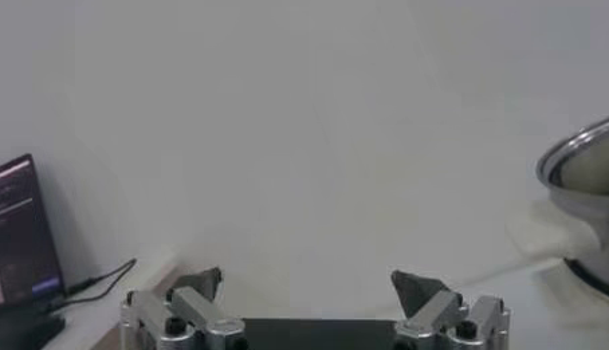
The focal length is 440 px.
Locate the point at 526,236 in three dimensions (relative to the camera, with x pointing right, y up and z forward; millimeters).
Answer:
(161, -45, 325)

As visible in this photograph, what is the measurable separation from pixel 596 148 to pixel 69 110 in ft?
2.426

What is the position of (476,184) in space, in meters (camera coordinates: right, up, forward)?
(0.253, -0.014, 0.656)

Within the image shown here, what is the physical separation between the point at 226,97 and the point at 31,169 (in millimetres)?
351

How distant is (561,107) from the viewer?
622 mm

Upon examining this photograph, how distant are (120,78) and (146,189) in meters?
0.186

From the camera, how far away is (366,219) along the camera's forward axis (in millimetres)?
687

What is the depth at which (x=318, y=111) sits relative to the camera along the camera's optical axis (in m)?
0.669

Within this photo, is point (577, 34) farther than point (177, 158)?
No

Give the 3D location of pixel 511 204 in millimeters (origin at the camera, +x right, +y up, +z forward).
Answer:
(304, -43, 655)

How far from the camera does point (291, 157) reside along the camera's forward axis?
0.687 meters

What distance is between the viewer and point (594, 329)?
0.314 metres

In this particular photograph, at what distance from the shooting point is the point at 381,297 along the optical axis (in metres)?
0.703

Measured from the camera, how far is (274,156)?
0.690 meters

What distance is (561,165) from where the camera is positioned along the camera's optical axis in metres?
0.401

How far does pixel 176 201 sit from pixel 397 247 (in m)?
0.364

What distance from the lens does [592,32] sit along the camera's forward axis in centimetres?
59.6

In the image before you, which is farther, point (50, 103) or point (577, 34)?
point (50, 103)

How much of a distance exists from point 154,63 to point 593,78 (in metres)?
0.640

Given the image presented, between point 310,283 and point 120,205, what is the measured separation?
1.135 feet
